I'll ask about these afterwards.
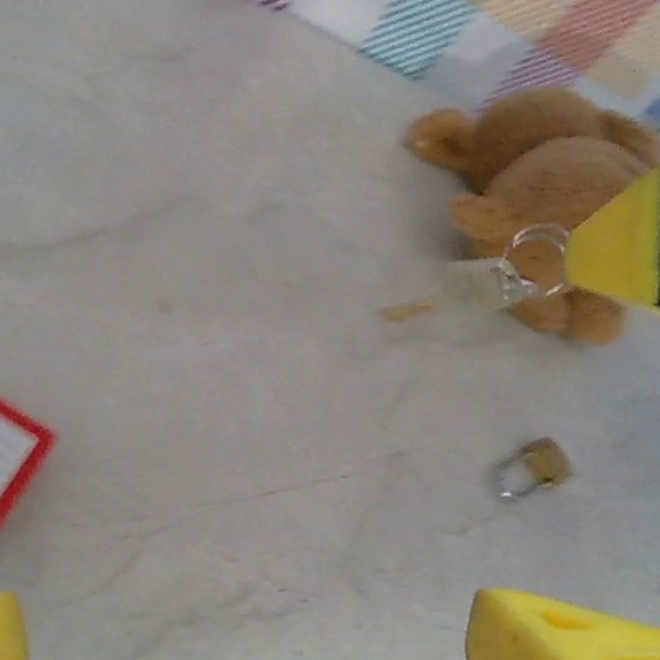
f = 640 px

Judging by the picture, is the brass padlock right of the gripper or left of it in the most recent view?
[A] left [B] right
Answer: B
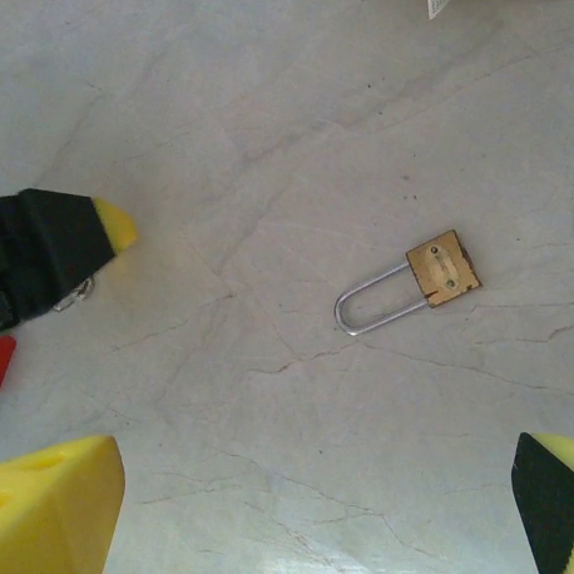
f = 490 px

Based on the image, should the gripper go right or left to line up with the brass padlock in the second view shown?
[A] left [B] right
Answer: B
